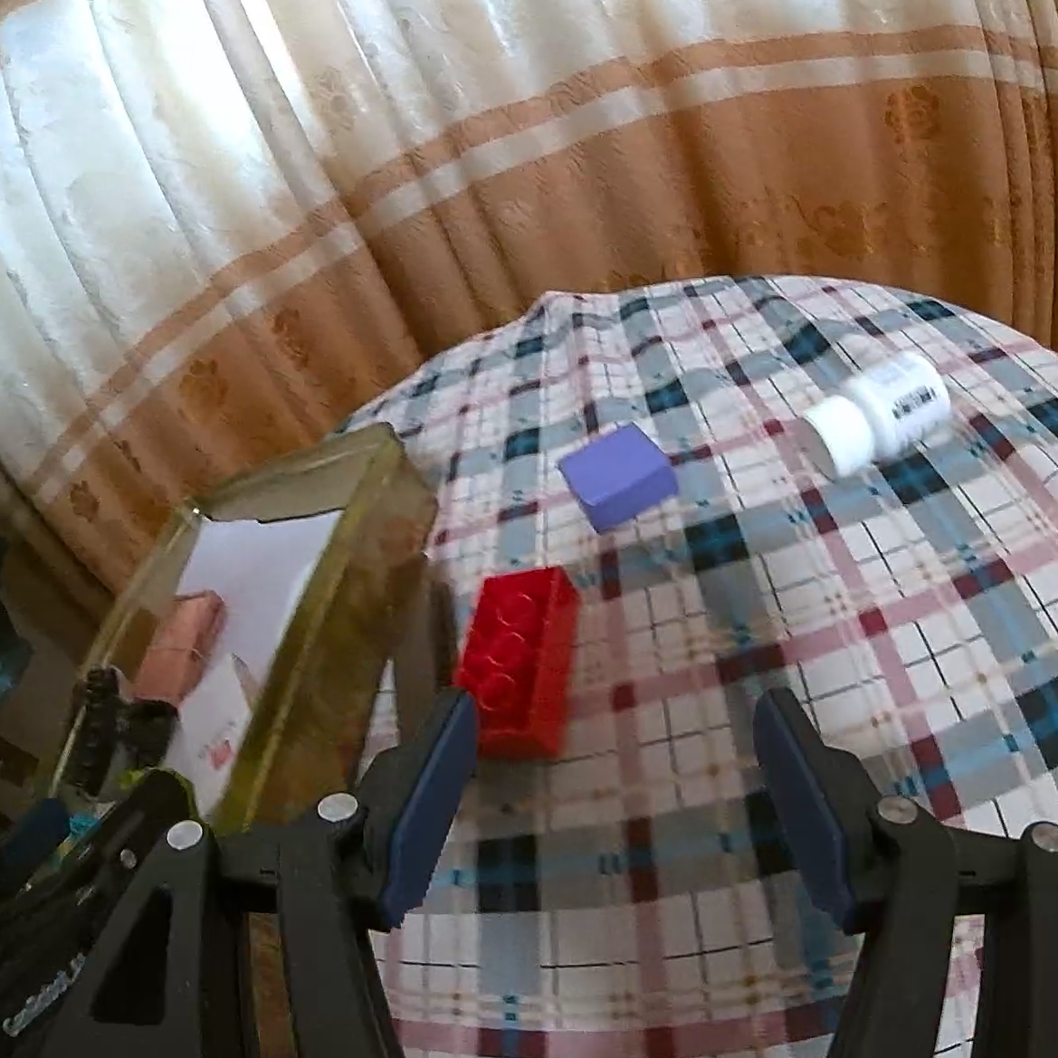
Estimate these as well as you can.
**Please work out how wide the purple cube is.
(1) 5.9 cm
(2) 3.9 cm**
(2) 3.9 cm

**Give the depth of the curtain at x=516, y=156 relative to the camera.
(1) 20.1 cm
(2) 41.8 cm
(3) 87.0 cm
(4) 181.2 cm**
(2) 41.8 cm

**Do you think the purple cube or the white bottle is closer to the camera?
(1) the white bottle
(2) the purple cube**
(1) the white bottle

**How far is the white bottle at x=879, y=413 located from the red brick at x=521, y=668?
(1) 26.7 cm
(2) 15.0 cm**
(2) 15.0 cm

